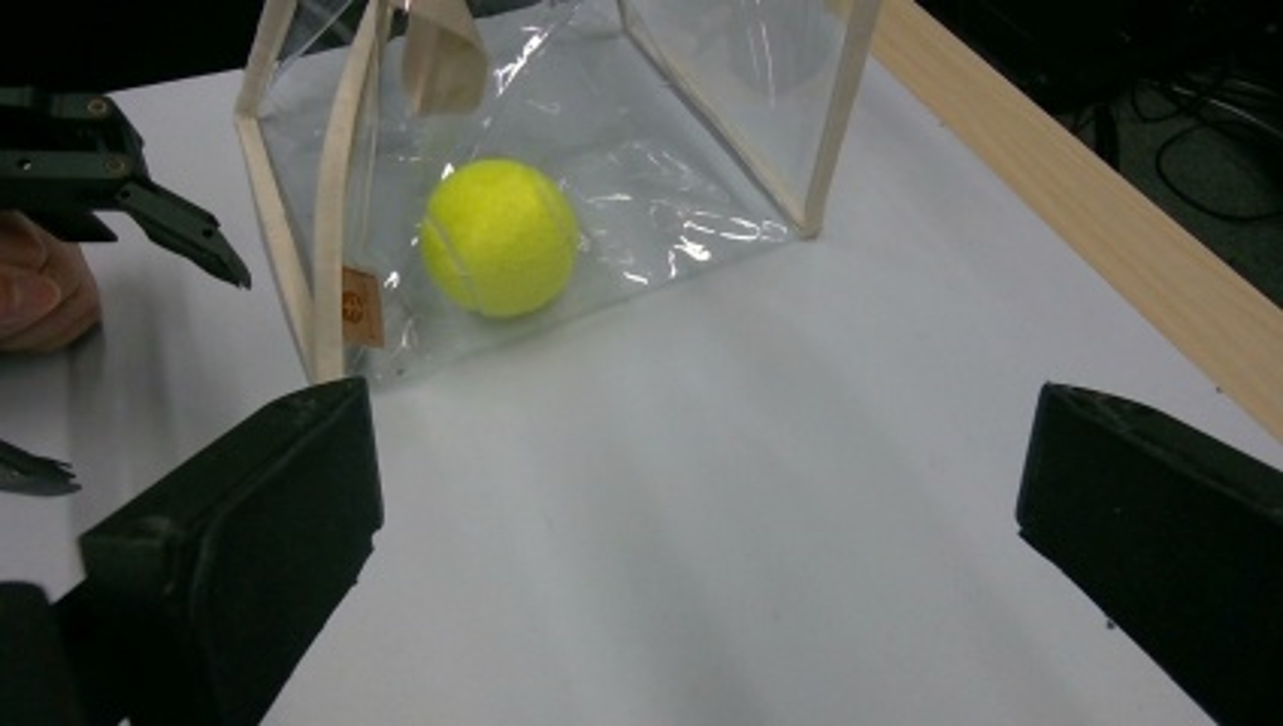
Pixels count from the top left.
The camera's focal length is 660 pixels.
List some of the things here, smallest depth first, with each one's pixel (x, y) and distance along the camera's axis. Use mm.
1. yellow tennis ball: [497, 237], 254 mm
2. clear plastic bag: [685, 137], 376 mm

